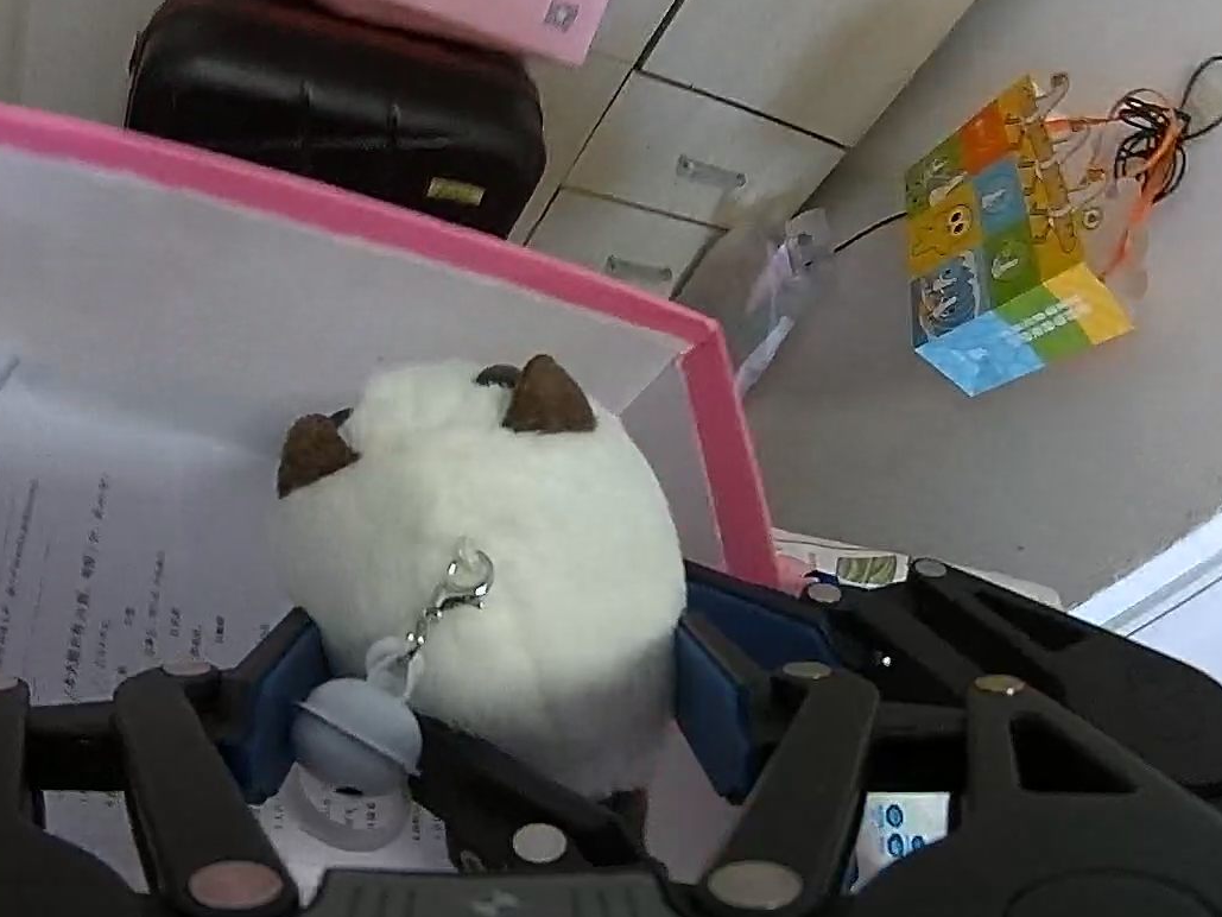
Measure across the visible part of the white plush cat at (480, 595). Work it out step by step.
Physical size ≈ 5.9 cm
Endpoints: (419, 714), (587, 390)
Apparent size = √((587 − 419)² + (714 − 390)²) = 365 px
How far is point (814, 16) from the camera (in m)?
0.875
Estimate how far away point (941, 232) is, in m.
0.791
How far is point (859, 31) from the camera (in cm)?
89.8
